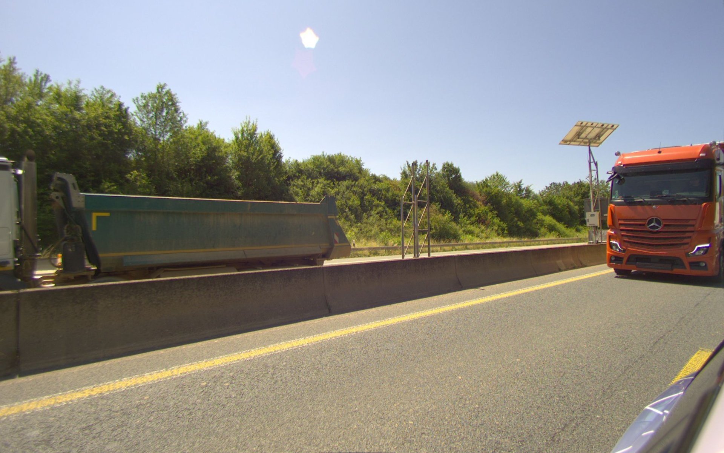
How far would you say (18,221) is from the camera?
6.20 m

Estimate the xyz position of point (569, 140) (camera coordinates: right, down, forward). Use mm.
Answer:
(11113, -4106, 19544)

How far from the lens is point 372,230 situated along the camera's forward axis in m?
39.1

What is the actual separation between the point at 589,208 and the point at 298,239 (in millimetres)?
17264

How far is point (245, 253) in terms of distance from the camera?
27.7 feet

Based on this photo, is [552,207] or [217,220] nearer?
[217,220]

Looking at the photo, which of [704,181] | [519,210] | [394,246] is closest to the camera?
[704,181]

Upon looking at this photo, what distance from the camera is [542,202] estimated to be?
6812 centimetres

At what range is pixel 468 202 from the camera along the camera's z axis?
5546cm

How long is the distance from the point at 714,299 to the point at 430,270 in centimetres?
567

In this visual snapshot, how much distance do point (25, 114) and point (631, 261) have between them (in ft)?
107

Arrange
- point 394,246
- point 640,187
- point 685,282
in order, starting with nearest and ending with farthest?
point 685,282 → point 640,187 → point 394,246

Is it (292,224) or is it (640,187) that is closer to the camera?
(292,224)

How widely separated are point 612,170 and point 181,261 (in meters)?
12.4

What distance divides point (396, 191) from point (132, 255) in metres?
40.9

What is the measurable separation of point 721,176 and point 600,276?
3.75m

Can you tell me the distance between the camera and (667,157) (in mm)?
10357

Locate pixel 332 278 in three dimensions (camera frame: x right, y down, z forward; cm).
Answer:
(-45, 97, 670)

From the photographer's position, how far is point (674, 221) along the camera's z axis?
1006 cm

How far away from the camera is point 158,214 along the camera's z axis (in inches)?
289

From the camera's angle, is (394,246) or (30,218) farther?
(394,246)

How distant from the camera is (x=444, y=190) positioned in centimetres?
5361

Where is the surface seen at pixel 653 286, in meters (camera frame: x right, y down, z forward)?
(7.35, 1.53, 9.30)
